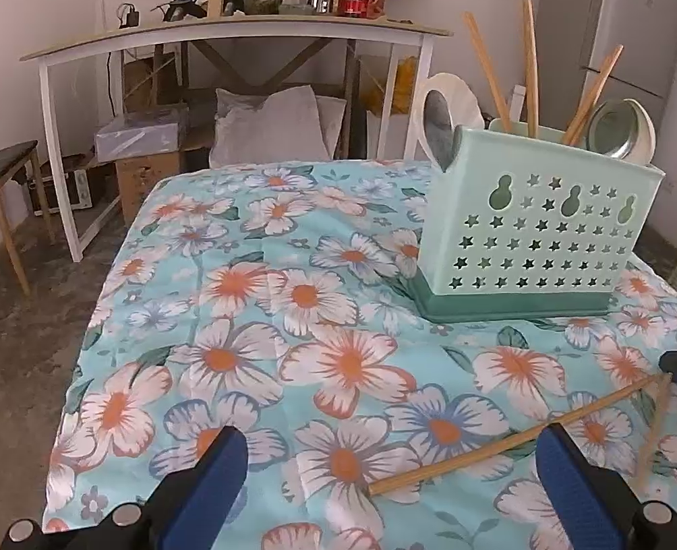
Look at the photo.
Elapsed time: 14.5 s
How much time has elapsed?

14.5 s

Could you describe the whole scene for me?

A pale green utensil holder with chopsticks and other utensils stands on a surface covered with a blue floral cloth, and a loose wooden stick lies in front of it. Two dark gripper fingers reach in from the bottom of the view. Behind, there is a desk with items on top and boxes and a pale cushion beneath it.

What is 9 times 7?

63

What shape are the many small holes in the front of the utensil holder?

Stars

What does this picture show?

It shows a robot gripper over a flower-patterned cloth with a green utensil holder and a loose wooden stick on it.

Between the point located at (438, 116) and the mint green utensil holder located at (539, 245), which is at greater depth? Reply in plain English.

The mint green utensil holder lies farther out.

